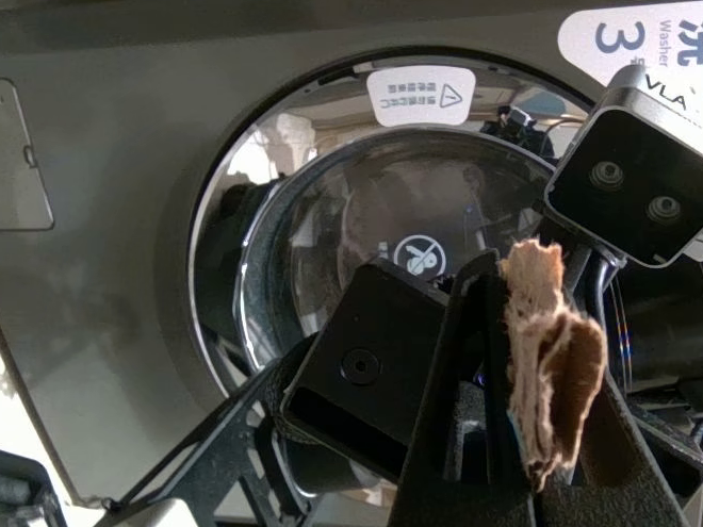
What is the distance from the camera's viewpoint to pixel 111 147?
74.8 centimetres

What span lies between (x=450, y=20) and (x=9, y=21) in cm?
44.1

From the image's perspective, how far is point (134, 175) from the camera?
0.749 metres

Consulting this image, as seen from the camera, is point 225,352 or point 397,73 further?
point 225,352

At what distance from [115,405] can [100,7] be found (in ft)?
1.464

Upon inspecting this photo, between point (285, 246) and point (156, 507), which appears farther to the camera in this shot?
point (285, 246)

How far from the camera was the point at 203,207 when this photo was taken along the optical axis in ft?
2.328

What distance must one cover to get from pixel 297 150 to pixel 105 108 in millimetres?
205

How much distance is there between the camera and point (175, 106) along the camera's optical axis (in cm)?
71.4

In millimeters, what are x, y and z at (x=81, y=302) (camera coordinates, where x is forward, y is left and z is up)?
(830, 301, -46)

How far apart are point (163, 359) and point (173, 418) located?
7.9 centimetres

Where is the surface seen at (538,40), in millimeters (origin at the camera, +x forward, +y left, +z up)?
(563, -153, 182)

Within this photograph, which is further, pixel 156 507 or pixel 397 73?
pixel 397 73

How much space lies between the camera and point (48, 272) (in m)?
0.829

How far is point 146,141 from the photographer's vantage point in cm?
73.3

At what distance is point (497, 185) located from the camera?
62.4 cm

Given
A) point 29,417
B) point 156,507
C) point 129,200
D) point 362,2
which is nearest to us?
point 156,507

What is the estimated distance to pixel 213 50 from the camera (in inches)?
27.09

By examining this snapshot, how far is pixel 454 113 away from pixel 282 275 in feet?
0.822

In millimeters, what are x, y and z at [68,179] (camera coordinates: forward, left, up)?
(776, 291, 86)

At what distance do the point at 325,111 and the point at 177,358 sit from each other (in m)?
0.338

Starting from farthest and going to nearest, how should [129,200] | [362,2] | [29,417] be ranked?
1. [29,417]
2. [129,200]
3. [362,2]

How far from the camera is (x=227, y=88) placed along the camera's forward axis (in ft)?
2.263
